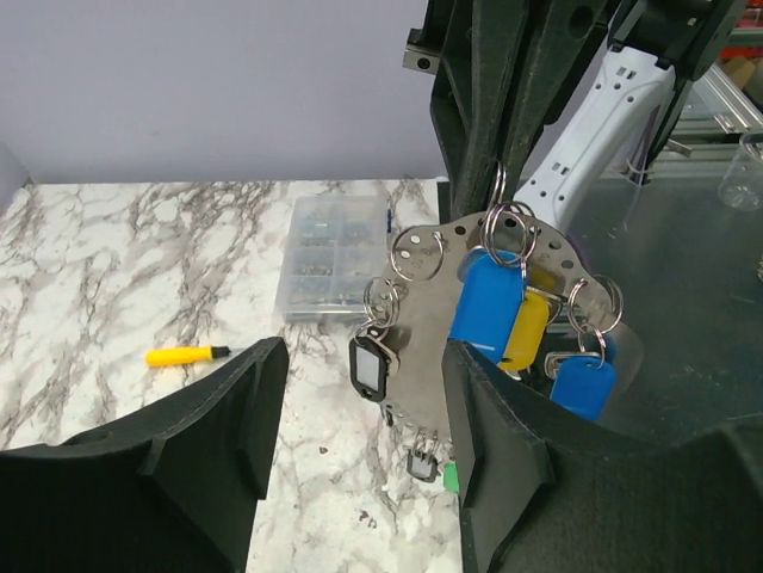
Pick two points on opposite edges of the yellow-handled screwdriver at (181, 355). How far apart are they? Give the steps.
Actual size ≈ 10.2 cm
Opposite edges: (145, 359), (231, 350)
Size in the image = √((231 - 145)² + (359 - 350)²) = 86 px
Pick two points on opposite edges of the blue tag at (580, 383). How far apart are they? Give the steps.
Actual size ≈ 2.2 cm
Opposite edges: (558, 373), (608, 396)
Size in the image = √((608 - 558)² + (396 - 373)²) = 55 px
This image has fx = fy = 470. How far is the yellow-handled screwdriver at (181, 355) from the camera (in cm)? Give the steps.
Distance from the camera = focal length × actual size / size in the image = 470 × 10.2 / 86 = 55.7 cm
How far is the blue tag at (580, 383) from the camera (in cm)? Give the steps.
Distance from the camera = focal length × actual size / size in the image = 470 × 2.2 / 55 = 18.8 cm
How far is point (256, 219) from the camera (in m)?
0.722
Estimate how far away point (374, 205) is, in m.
0.700
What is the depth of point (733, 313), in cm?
58.8
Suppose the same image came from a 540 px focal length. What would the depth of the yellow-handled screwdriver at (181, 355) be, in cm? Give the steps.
Distance from the camera = focal length × actual size / size in the image = 540 × 10.2 / 86 = 64.0 cm
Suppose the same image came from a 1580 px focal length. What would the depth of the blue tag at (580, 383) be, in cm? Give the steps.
Distance from the camera = focal length × actual size / size in the image = 1580 × 2.2 / 55 = 63.2 cm
